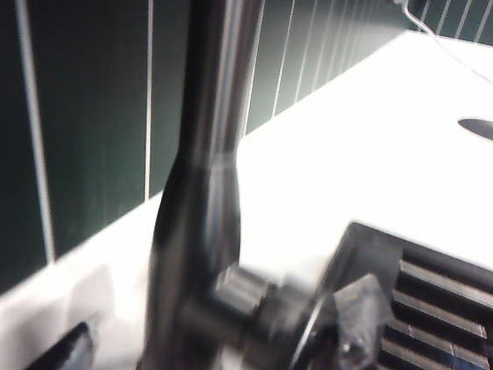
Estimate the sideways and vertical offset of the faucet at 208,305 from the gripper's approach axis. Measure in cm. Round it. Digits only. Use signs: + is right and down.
[-1, 5]
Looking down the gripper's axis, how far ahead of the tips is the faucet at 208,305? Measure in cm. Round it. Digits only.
6
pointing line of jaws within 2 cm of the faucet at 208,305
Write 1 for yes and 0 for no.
0
